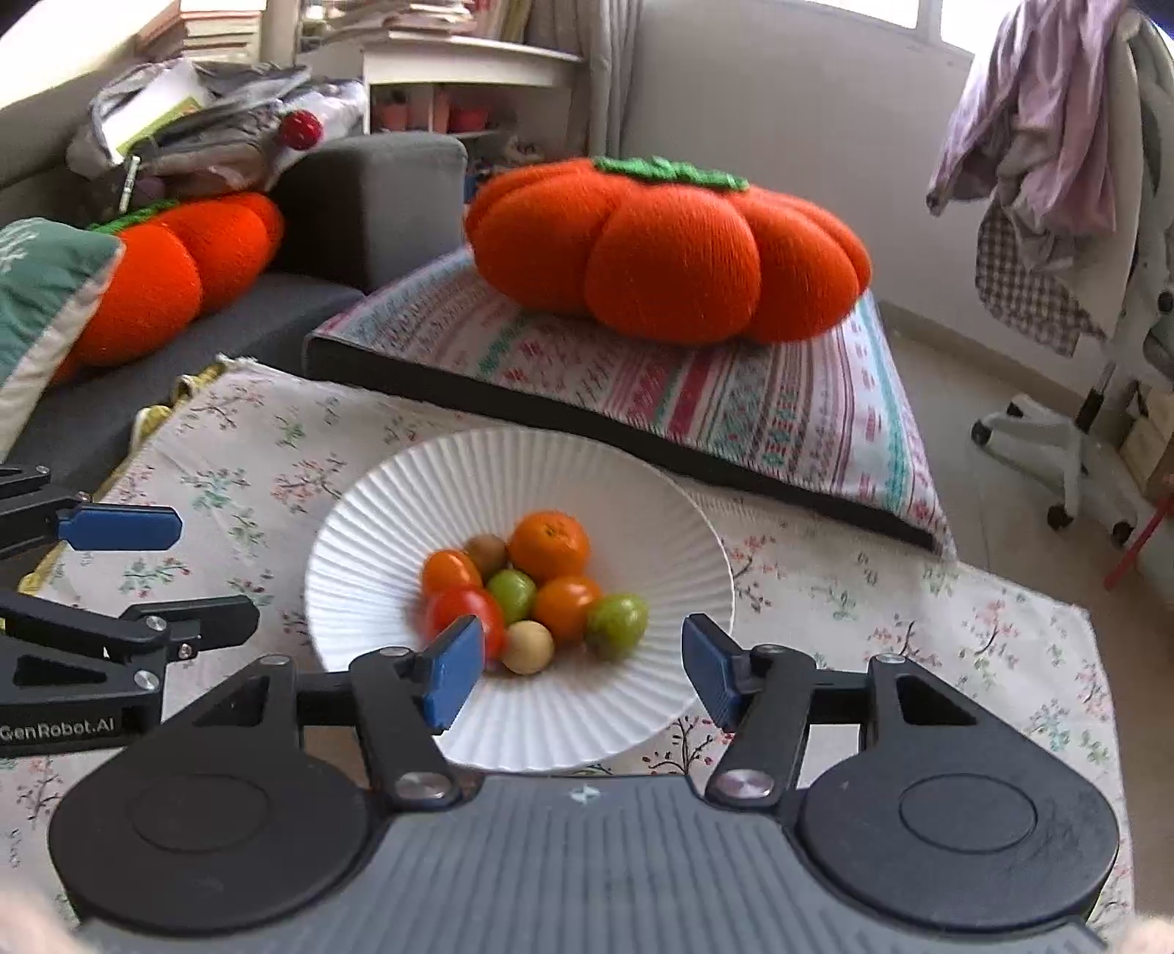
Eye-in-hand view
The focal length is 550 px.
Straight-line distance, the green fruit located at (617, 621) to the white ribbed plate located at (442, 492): 13.1 centimetres.
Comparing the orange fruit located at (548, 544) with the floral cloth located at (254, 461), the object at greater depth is the floral cloth.
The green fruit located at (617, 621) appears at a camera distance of 24.7 centimetres.
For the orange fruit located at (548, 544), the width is 4.2 centimetres.
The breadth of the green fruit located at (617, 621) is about 2.7 centimetres.
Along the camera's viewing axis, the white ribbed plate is 31.1 centimetres out.
